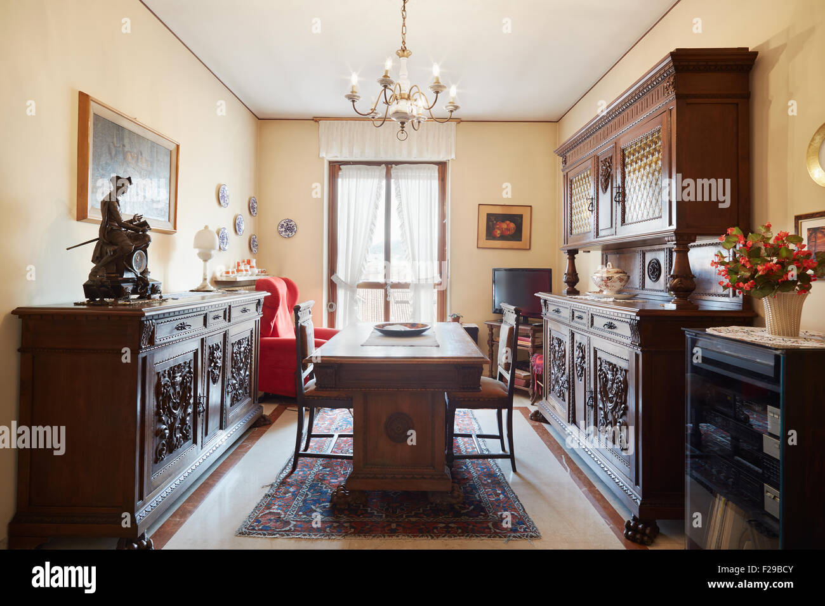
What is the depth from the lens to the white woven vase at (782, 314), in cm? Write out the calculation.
Edge pixels: (761, 299), (805, 299)
Actual size parallel to the image plane ≈ 17.3 cm
Size in the image = 805 - 761 = 44 px
Focal length ≈ 440 px
Distance = focal length · actual size / size in the image = 440 · 17.3 / 44 = 173.0 cm
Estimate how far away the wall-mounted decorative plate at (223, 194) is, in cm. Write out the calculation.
Edge pixels: (223, 183), (223, 207)
Actual size parallel to the image plane ≈ 24.9 cm
Size in the image = 207 - 183 = 24 px
Distance = focal length · actual size / size in the image = 440 · 24.9 / 24 = 456.5 cm
